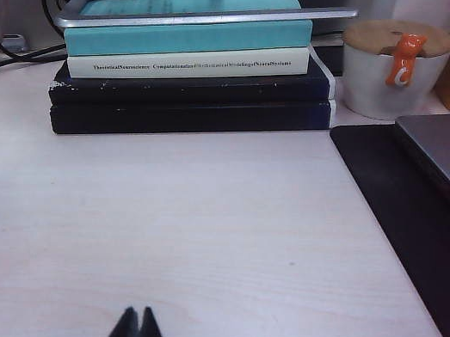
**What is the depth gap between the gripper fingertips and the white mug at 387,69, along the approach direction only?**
approximately 313 mm

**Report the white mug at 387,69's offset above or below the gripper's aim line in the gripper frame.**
down 40 mm

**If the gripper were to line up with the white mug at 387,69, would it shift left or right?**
right

